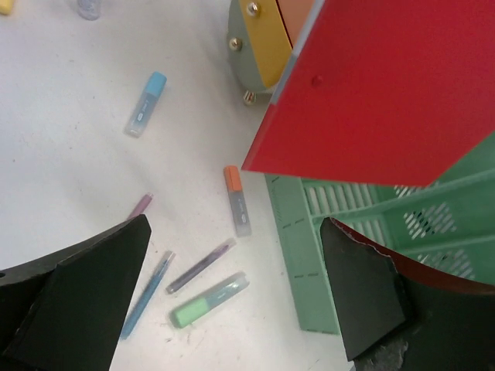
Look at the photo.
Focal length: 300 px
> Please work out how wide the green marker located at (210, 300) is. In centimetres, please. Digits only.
2.7
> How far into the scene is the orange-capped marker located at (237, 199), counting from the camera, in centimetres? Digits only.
48.5
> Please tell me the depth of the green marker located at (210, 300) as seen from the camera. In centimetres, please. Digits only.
41.6
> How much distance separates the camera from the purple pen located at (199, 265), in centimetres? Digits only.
43.4
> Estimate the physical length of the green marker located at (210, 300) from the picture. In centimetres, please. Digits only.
12.0
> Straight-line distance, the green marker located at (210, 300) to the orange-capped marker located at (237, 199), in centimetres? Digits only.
15.7
